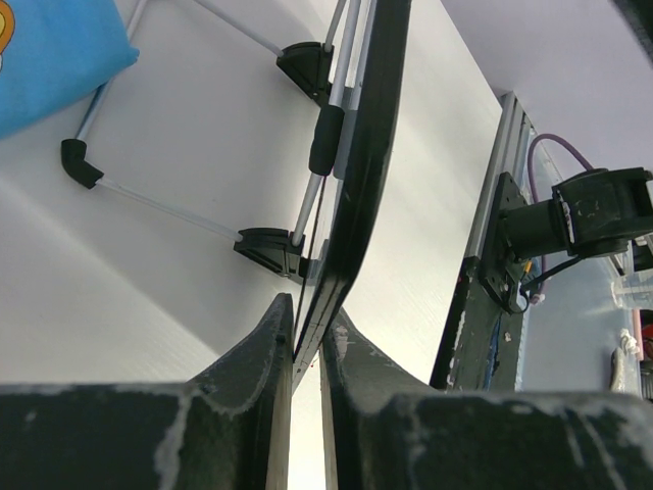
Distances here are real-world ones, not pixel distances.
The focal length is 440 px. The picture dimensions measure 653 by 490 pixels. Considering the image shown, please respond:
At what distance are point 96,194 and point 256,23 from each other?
0.192 metres

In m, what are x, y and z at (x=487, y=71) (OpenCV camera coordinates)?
(0.257, -0.278, 0.715)

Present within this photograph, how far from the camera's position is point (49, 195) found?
0.659 ft

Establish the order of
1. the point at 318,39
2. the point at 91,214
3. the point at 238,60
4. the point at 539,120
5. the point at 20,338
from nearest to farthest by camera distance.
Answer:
the point at 20,338
the point at 91,214
the point at 238,60
the point at 318,39
the point at 539,120

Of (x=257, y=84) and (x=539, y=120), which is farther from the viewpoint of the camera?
(x=539, y=120)

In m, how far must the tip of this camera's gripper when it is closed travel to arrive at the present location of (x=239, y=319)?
0.121

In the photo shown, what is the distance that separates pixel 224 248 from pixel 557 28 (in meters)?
0.633

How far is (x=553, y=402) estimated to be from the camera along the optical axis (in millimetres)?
34

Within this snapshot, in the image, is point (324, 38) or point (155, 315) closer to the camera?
point (155, 315)

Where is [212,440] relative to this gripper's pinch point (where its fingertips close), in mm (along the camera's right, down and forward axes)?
(-2, -4, -116)

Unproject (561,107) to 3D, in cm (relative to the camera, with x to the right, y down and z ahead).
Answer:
(38.1, -22.3, 72.4)

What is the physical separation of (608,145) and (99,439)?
88.6 centimetres

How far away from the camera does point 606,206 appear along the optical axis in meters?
0.446

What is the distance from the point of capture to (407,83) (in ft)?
1.573

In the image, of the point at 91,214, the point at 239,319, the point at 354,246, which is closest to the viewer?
the point at 354,246

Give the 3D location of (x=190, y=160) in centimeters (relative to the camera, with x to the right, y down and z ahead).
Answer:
(-8.2, -5.0, 26.0)

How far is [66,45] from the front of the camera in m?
0.199

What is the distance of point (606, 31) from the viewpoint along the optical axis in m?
0.626

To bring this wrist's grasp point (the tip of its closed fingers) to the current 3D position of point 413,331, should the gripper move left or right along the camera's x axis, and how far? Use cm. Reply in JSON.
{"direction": "right", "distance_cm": 8.1}

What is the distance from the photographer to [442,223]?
0.461m

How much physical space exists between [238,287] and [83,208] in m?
0.095

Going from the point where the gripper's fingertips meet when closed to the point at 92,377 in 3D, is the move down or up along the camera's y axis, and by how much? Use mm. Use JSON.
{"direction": "down", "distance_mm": 41}

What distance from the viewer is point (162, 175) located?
9.66 inches

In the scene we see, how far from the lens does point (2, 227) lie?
0.606 ft

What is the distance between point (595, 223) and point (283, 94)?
338 millimetres

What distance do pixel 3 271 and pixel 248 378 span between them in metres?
0.161

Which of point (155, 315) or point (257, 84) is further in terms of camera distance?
point (257, 84)
